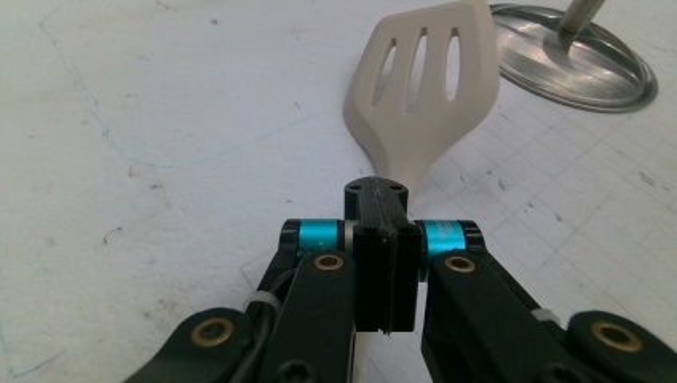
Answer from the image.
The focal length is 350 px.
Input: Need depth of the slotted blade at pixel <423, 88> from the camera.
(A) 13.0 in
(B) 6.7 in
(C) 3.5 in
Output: (B) 6.7 in
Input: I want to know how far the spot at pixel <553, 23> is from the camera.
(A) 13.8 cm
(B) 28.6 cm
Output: (B) 28.6 cm
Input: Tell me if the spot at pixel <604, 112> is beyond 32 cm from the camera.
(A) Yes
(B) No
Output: (B) No
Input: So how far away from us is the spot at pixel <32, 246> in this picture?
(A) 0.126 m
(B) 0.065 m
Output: (A) 0.126 m
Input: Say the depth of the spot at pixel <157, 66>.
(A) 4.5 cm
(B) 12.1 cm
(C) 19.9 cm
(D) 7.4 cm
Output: (C) 19.9 cm
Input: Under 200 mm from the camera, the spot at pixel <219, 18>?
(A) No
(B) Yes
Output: (A) No
